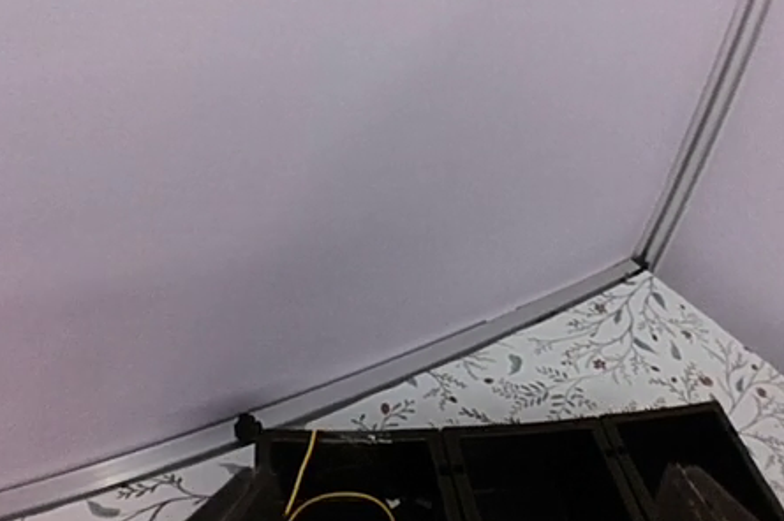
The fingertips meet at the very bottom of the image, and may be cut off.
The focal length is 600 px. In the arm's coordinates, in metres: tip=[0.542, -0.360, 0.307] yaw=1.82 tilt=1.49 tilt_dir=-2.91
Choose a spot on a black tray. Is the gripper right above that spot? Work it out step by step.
Black tray: pixel (510, 506)
Spot straight below the gripper: below the image
Offset right in the image ≈ 0.109 m
Offset up in the image ≈ 0.187 m
Image right, in the arm's axes = (cos(yaw), sin(yaw)) = (cos(1.82), sin(1.82)) = (-0.247, 0.969)
Image up, in the arm's axes = (-sin(yaw), cos(yaw)) = (-0.969, -0.247)
Move = offset right × image right + offset up × image up = 0.109 × (-0.247, 0.969) + 0.187 × (-0.969, -0.247) = (-0.208, 0.059) m
Goal = tip + move = (0.542, -0.360) + (-0.208, 0.059) = (0.334, -0.301) m
Length of the move = √((-0.208)² + 0.059²) = 0.216 m
Lined up (within 0.02 m)? 0.216 ≥ 0.02, so no
